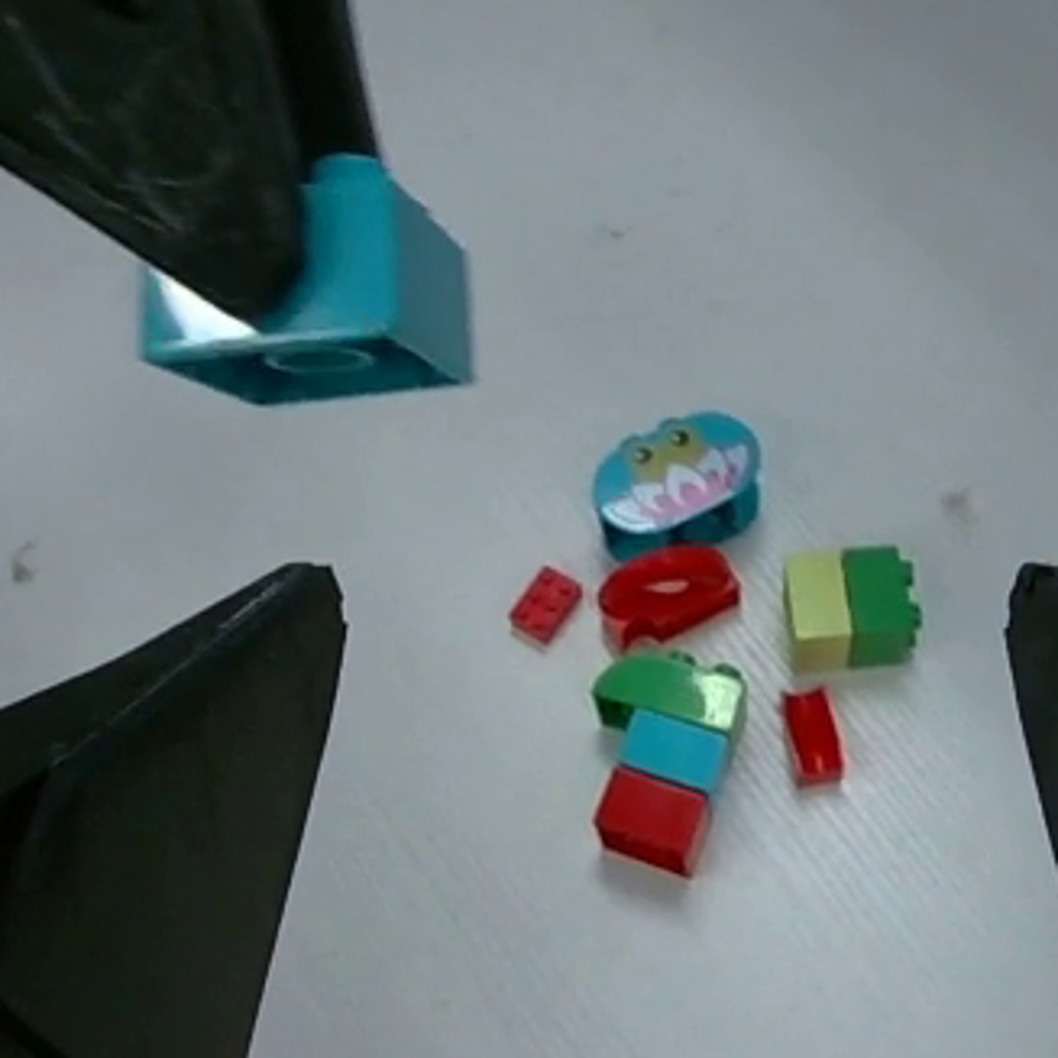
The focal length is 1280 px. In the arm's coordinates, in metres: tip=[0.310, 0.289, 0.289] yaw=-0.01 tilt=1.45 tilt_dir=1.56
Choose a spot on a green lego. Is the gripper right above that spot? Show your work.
Green lego: at (668, 684)
Going straight down, the gripper lands at: (710, 1013)
Offset right in the image ≈ -0.012 m
Offset up in the image ≈ 0.094 m
Image right, in the arm's axes = (cos(yaw), sin(yaw)) = (cos(-0.01), sin(-0.01)) = (1.000, -0.010)
Image up, in the arm's axes = (-sin(yaw), cos(yaw)) = (0.010, 1.000)
Move = offset right × image right + offset up × image up = -0.012 × (1.000, -0.010) + 0.094 × (0.010, 1.000) = (-0.011, 0.094) m
Goal = tip + move = (0.310, 0.289) + (-0.011, 0.094) = (0.299, 0.383) m
Distance to move = √((-0.011)² + 0.094²) = 0.095 m
Lined up (within 0.02 m)? 0.095 ≥ 0.02, so no
